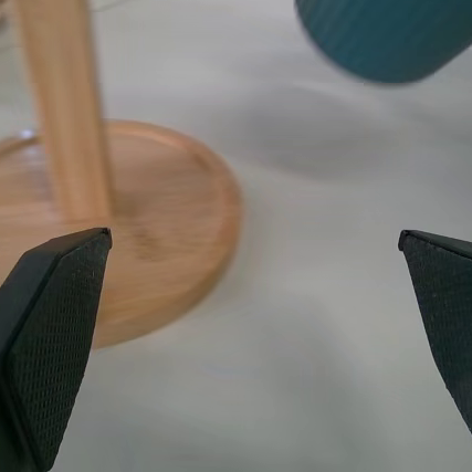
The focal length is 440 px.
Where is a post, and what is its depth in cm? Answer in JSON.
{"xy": [63, 108], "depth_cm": 14.5}
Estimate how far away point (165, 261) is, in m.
0.170
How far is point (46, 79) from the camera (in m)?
0.136
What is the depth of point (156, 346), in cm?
15.3
